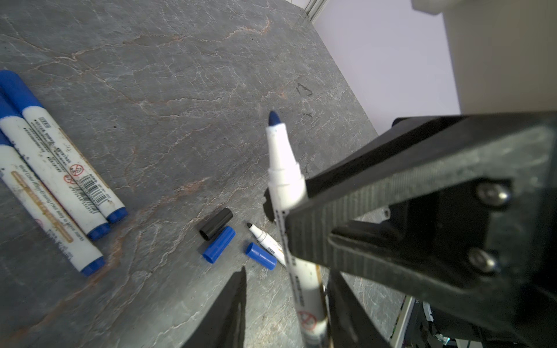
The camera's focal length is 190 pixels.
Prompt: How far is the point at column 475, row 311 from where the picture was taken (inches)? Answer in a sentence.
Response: The depth is 2.5 inches.

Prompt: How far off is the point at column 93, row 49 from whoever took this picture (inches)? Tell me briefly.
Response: Depth: 8.1 inches.

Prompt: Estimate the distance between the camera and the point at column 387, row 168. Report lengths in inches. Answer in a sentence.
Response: I'd say 2.5 inches.

